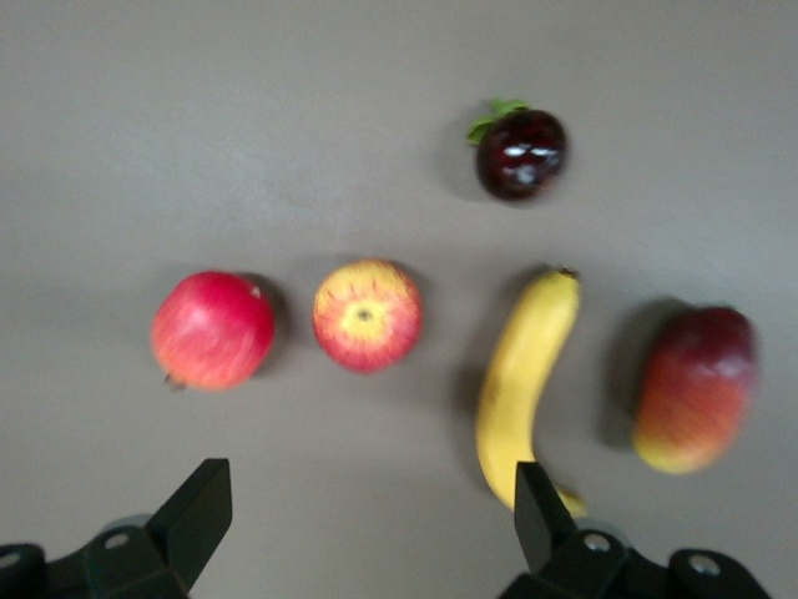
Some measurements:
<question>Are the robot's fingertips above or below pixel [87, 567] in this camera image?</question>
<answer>above</answer>
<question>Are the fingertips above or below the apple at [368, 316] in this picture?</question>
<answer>below</answer>
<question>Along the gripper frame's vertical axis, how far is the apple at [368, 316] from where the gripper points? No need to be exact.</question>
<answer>up 4 cm</answer>
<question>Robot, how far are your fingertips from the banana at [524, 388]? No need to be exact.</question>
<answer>19 cm</answer>
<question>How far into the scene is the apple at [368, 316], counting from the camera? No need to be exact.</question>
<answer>30 cm</answer>
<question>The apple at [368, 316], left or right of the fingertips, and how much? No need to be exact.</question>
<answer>left 1 cm</answer>
